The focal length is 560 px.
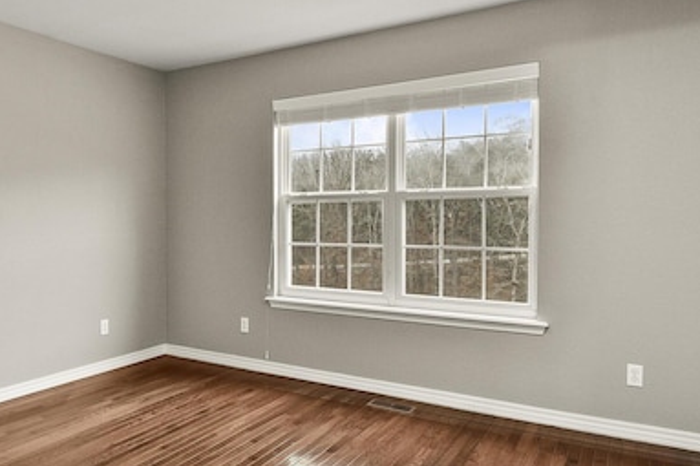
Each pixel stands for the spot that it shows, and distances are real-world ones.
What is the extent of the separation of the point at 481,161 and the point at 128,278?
9.76 ft

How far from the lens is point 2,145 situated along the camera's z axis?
3589 millimetres

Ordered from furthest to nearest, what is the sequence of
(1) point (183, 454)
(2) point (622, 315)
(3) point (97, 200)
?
(3) point (97, 200) > (2) point (622, 315) > (1) point (183, 454)

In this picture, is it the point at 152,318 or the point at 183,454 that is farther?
the point at 152,318

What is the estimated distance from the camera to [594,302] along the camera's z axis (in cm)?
348

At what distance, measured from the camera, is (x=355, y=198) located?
4281mm

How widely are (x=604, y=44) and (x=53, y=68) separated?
12.0 feet

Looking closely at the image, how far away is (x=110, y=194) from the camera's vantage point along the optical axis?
4.42m

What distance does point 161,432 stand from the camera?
10.4 feet

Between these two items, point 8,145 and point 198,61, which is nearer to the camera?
point 8,145

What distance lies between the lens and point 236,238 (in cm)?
466

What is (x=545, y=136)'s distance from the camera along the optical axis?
3.62m

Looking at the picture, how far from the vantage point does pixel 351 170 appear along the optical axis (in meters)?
4.32

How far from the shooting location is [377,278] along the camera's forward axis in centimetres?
423

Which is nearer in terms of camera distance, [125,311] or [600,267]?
[600,267]

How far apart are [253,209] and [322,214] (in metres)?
0.61

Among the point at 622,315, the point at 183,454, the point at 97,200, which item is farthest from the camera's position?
the point at 97,200

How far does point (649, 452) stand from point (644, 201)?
1.35 meters

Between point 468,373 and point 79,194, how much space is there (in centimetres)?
314

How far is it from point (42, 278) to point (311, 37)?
8.79 ft

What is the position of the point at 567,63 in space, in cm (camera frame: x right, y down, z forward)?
(126, -100, 355)

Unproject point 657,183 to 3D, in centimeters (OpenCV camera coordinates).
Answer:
(165, -27, 334)

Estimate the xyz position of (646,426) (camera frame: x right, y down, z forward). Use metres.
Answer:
(1.63, 1.09, 3.37)
